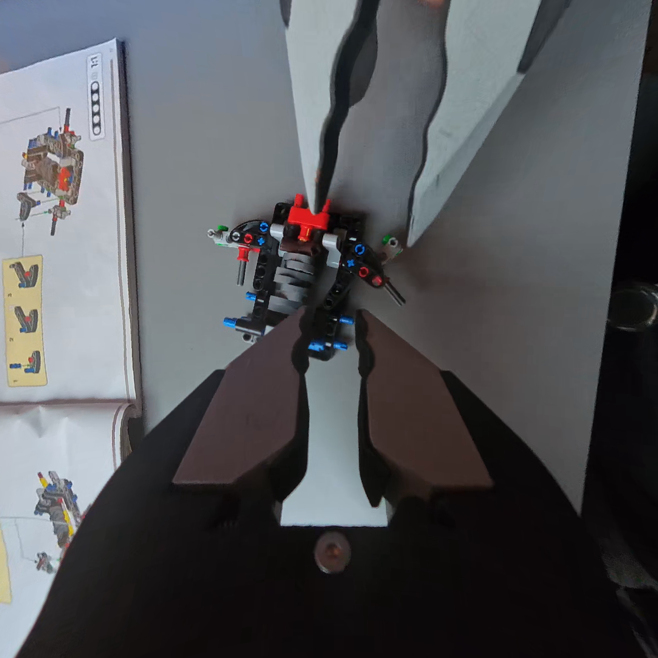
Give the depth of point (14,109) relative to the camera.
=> approx. 9.9 inches
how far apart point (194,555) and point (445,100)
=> approx. 5.5 inches
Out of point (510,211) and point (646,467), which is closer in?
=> point (510,211)
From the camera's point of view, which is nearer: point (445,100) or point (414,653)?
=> point (414,653)
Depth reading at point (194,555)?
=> approx. 1.9 inches
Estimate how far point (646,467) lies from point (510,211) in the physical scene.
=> approx. 7.8 inches
